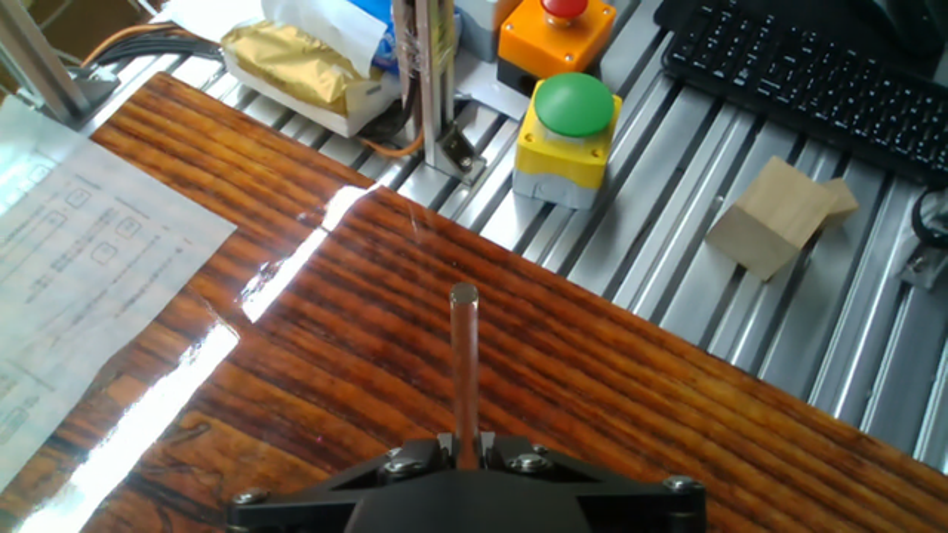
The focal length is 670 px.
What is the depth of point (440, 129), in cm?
53.9
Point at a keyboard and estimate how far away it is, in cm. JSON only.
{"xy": [830, 67], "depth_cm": 62.0}
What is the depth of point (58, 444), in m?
0.45
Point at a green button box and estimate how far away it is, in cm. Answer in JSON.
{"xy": [571, 132], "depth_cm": 49.3}
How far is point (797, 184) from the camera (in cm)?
51.3
